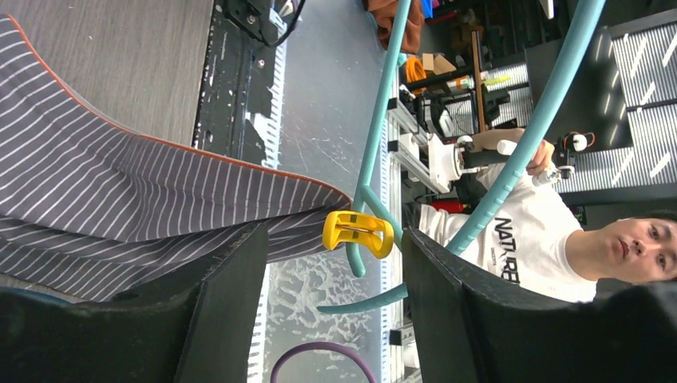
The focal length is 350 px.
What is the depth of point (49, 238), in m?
0.237
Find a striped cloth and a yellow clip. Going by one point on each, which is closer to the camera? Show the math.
Striped cloth: at (123, 203), depth ~ 26.1 cm
Yellow clip: at (351, 227), depth ~ 14.9 cm
Comparison: 14.9 < 26.1
Closer to the camera: yellow clip
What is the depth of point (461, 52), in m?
5.303
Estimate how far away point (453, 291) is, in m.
0.082
